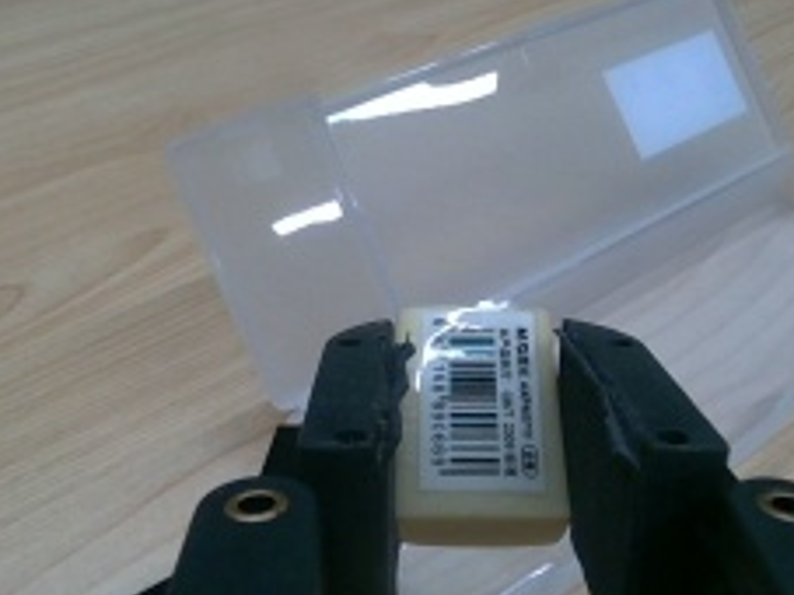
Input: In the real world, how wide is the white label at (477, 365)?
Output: The white label at (477, 365) measures 15 millimetres across.
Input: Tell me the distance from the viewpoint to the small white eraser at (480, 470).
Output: The distance from the camera to the small white eraser at (480, 470) is 95 millimetres.
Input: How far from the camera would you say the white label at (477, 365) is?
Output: The range from the camera to the white label at (477, 365) is 108 millimetres.
